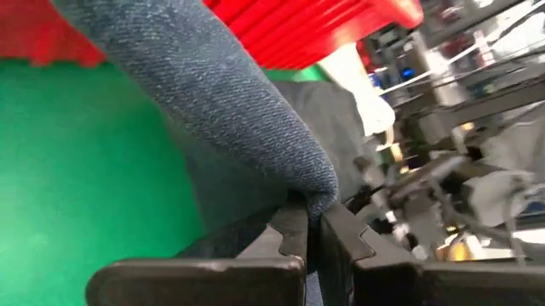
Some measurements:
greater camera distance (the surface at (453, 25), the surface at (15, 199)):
surface at (453, 25)
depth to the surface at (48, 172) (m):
0.193
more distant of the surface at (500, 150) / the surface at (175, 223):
surface at (500, 150)
